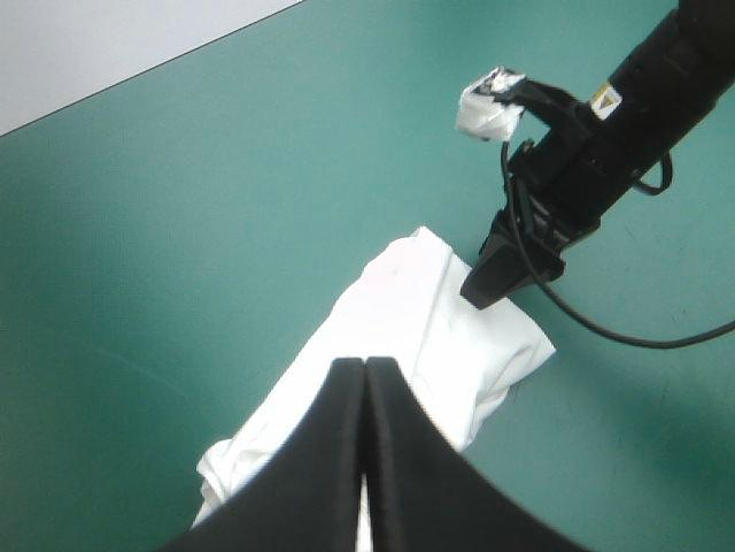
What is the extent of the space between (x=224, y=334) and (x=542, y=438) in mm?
260

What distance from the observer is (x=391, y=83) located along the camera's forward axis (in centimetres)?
57.6

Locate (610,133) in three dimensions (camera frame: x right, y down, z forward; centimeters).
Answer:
(13.8, -6.4, 32.0)

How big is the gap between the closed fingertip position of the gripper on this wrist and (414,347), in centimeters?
33.5

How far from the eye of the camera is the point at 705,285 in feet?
1.590

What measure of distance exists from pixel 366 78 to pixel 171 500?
415 mm

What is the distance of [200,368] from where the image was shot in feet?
1.474

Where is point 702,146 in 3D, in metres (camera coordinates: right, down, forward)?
(0.323, -0.096, 0.546)

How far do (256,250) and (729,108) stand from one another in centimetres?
48.0

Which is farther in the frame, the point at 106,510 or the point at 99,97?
the point at 99,97

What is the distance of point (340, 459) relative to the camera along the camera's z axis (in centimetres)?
7.9

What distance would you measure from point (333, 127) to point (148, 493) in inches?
13.75

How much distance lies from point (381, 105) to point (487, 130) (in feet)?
0.817

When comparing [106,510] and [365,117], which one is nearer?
[106,510]

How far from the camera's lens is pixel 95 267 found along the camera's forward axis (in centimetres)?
48.6

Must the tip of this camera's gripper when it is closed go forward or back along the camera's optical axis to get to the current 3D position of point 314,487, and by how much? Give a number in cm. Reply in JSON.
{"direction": "back", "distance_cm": 4.9}

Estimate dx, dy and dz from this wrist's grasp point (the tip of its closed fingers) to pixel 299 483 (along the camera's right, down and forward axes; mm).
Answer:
(-10, -2, -48)

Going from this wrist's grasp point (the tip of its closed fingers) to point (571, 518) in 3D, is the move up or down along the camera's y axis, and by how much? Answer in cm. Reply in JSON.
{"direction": "down", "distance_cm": 16.0}

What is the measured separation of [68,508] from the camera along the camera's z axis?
40.6cm

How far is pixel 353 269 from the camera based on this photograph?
48.7 cm

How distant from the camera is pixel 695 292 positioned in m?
0.482

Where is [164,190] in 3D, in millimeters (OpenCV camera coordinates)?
(-180, -52, 519)

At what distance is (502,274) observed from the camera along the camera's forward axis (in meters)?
0.389

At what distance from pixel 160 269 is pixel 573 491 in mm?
367
